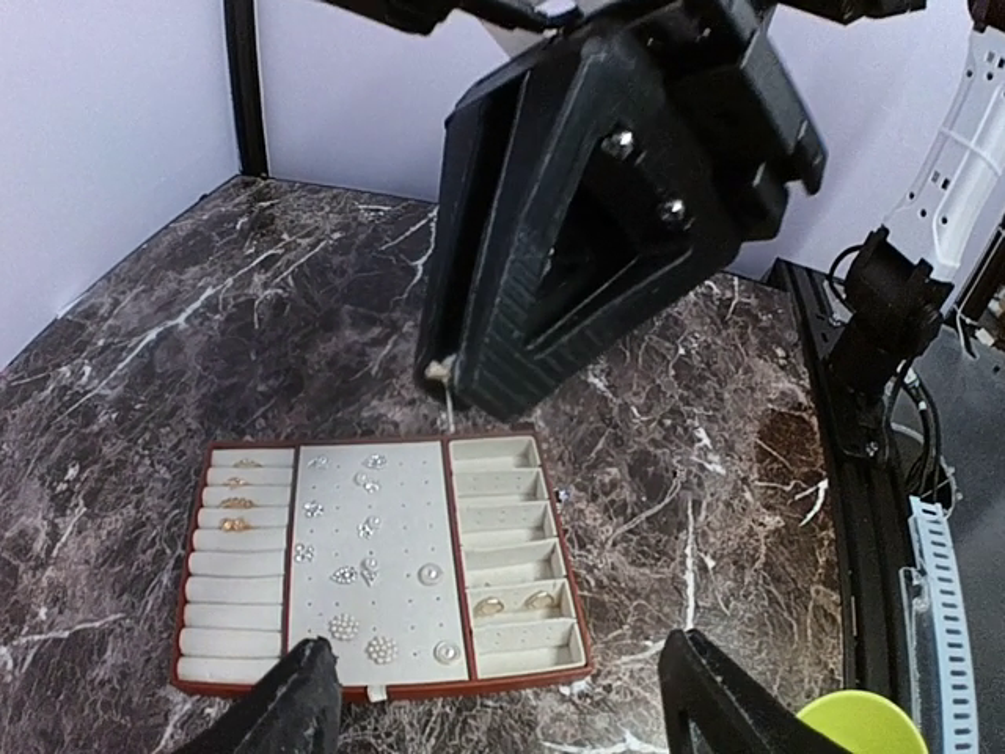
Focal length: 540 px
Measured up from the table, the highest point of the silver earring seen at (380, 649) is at three centimetres.
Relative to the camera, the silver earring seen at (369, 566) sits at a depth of twenty-six centimetres.
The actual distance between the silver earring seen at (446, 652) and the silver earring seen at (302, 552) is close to nine centimetres.
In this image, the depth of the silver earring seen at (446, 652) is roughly twenty-four centimetres.
